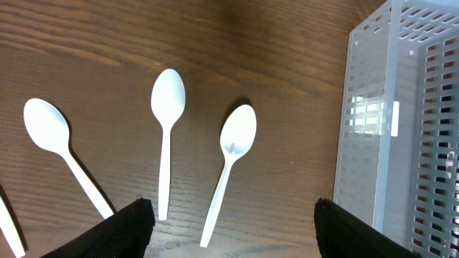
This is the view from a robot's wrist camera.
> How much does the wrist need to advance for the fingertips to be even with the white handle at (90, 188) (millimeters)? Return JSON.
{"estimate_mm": 126}
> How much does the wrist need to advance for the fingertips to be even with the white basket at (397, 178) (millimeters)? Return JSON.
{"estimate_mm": 171}
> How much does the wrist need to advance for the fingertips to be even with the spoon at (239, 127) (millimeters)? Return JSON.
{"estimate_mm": 168}
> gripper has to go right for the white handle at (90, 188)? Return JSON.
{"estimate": false}
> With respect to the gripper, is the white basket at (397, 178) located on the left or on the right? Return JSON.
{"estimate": "right"}
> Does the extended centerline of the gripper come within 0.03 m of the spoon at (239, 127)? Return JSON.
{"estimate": false}
